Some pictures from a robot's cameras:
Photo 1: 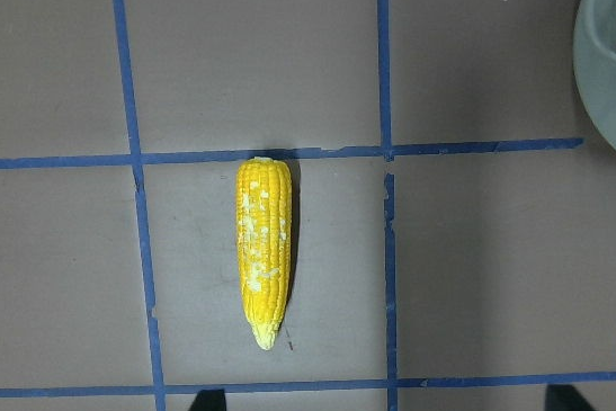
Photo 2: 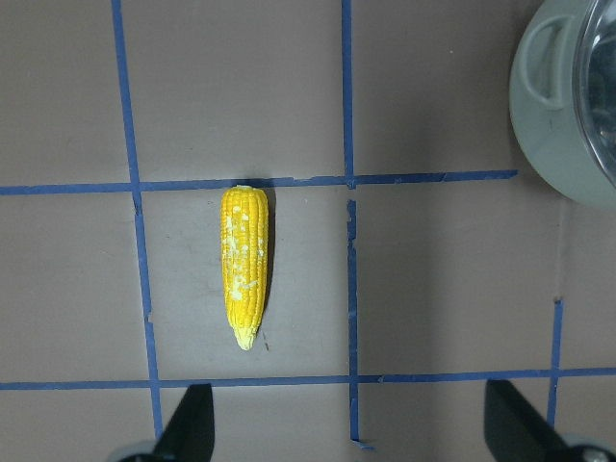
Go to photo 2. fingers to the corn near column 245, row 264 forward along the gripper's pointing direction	30.1cm.
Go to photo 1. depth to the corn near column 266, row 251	46.1cm.
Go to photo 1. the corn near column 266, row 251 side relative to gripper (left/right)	Left.
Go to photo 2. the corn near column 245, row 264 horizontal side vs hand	Left.
